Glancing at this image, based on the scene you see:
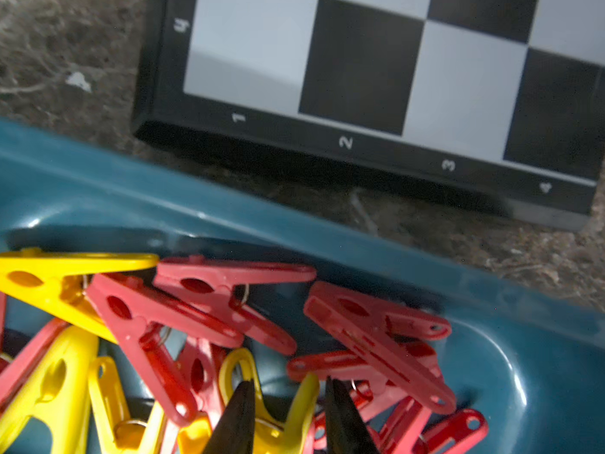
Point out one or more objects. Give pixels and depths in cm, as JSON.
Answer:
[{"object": "yellow pin", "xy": [275, 449], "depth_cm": 9.8}]

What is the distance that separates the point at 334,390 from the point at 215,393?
4.4cm

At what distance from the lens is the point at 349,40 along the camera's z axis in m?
0.084

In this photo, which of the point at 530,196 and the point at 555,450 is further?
the point at 555,450

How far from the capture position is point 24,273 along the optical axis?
0.095m

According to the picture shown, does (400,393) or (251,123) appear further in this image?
(400,393)

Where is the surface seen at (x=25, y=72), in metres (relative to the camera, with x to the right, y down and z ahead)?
(-0.103, -0.054, 0.102)

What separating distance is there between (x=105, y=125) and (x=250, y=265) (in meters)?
0.074

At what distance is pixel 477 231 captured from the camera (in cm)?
12.3

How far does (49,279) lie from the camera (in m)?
0.094

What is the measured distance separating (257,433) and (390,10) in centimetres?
13.3

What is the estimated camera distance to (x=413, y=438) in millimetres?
110

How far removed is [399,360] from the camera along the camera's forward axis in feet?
0.319

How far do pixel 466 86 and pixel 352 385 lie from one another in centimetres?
10.1

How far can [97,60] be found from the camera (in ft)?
0.341

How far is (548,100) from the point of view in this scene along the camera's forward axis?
9.1 centimetres

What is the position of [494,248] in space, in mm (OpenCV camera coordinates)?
(79, 8, 125)
